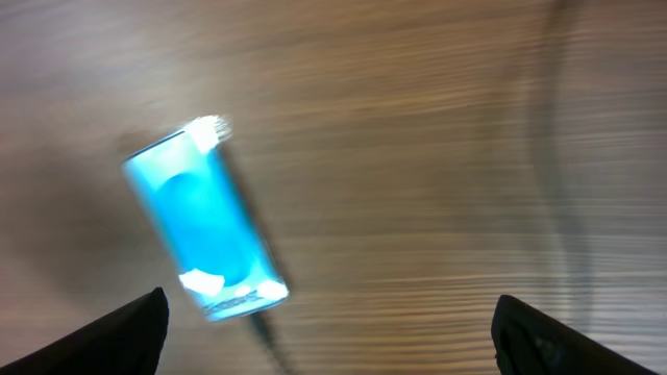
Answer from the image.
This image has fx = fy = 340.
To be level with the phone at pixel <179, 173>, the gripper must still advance 0.151 meters.
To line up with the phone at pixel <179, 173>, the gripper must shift left.
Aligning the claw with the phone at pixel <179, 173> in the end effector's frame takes 0.109 meters to the left and 0.020 meters down.
